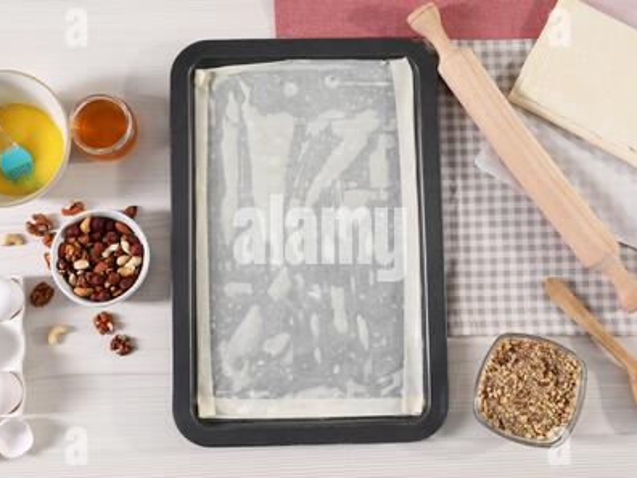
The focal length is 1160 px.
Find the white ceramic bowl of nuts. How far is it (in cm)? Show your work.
Pixel: (100, 258)
Edges: (55, 282), (143, 234)
Apparent size = √((143 - 55)² + (282 - 234)²) = 100 px
Actual size ≈ 10.0 cm
Distance = focal length · actual size / apparent size = 1160 · 10.0 / 100 = 116.0 cm
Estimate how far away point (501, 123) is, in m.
1.147
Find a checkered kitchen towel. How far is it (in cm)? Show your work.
Pixel: (517, 240)
Edges: (443, 89), (575, 333)
Apparent size = √((575 - 443)² + (333 - 89)²) = 277 px
Actual size ≈ 28.6 cm
Distance = focal length · actual size / apparent size = 1160 · 28.6 / 277 = 119.8 cm
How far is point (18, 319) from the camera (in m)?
1.167
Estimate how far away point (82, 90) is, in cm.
120.3
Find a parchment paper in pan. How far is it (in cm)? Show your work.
Pixel: (308, 240)
Edges: (304, 63), (311, 414)
Apparent size = √((311 - 304)² + (414 - 63)²) = 351 px
Actual size ≈ 35.6 cm
Distance = focal length · actual size / apparent size = 1160 · 35.6 / 351 = 117.7 cm
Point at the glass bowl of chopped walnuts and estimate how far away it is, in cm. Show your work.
Pixel: (530, 390)
Edges: (493, 345), (568, 435)
Apparent size = √((568 - 493)² + (435 - 345)²) = 117 px
Actual size ≈ 11.6 cm
Distance = focal length · actual size / apparent size = 1160 · 11.6 / 117 = 115.0 cm
